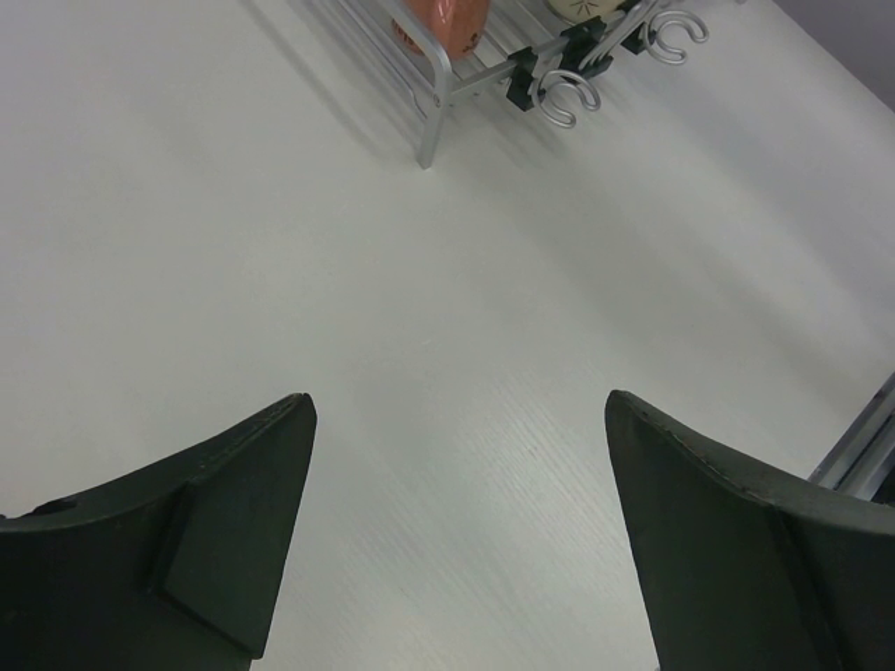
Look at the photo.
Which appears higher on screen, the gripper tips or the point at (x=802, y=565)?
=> The gripper tips
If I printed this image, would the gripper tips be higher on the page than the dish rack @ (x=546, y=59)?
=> No
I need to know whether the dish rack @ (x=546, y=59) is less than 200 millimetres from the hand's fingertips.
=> No
